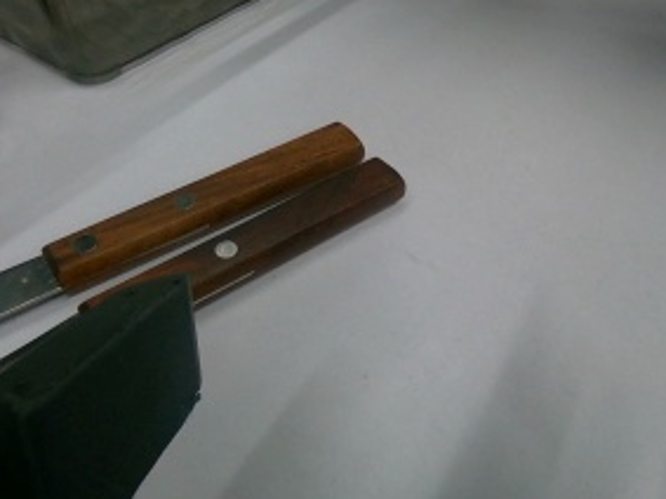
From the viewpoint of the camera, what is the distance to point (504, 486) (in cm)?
11.7

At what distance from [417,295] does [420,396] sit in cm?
3.1

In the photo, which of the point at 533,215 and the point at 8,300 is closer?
the point at 8,300

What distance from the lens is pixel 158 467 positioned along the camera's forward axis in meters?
0.117

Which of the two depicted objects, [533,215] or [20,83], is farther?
[20,83]

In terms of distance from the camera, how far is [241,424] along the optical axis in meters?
0.124

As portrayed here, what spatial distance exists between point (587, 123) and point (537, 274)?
0.092 m

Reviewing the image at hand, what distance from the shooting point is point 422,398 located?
129 mm

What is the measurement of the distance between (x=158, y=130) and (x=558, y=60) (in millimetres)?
186

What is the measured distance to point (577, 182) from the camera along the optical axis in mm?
185

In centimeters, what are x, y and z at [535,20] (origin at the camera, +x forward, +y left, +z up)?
(26.2, -10.8, 12.3)

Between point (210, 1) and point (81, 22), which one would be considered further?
point (210, 1)

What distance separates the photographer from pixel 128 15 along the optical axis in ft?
0.631

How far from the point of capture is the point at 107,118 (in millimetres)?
187

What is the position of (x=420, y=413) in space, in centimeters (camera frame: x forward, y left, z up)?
(12.7, -2.2, -4.1)

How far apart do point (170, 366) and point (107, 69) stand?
154mm

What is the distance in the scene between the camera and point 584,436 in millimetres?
125

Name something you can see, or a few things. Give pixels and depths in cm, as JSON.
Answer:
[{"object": "lighter handle", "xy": [203, 205], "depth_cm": 15.4}]
